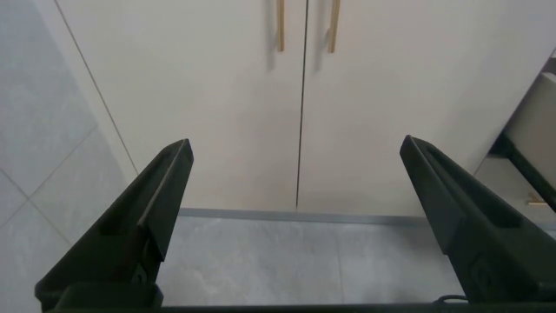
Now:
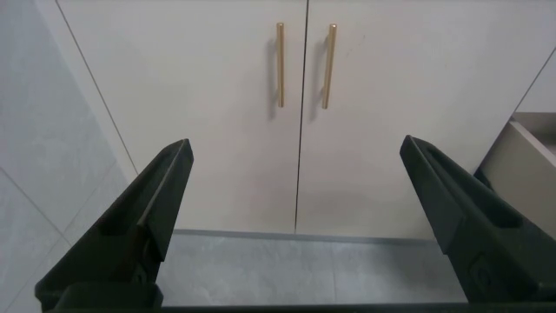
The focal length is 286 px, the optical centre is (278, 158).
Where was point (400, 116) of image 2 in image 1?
[418, 61]
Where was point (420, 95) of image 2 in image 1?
[442, 33]
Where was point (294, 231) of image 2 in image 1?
[295, 209]
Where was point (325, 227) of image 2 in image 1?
[329, 202]
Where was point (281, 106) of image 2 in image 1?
[280, 49]
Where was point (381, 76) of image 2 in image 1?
[398, 7]
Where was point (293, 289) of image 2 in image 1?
[294, 272]
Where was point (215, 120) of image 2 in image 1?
[205, 69]
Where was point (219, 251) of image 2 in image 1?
[214, 233]
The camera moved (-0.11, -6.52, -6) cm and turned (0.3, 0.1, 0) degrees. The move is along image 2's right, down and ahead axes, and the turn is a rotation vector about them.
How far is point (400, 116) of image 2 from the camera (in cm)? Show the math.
Same point in image 1: (418, 61)
Lens distortion: small
With the camera's turn undone = (418, 61) rotated by (-0.3, -0.1, 0) degrees = (417, 63)
Shift in y = 63 - 116 = -53 px
Pixels from centre = 63 - 158 = -95 px
Depth = (focal length × move down - pixels from centre × move ahead) / shift = (286 × (-6.52) - (-95) × (-6)) / (-53) = (-1864.72 - 570) / (-53) = -2434.72 / (-53) = 45.9 cm
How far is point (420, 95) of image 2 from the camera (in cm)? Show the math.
Same point in image 1: (442, 33)
Lens distortion: small
With the camera's turn undone = (442, 33) rotated by (-0.3, -0.1, 0) degrees = (441, 35)
Shift in y = 35 - 95 = -60 px
Pixels from centre = 35 - 158 = -123 px
Depth = (focal length × move down - pixels from centre × move ahead) / shift = (286 × (-6.52) - (-123) × (-6)) / (-60) = (-1864.72 - 738) / (-60) = -2602.72 / (-60) = 43.4 cm
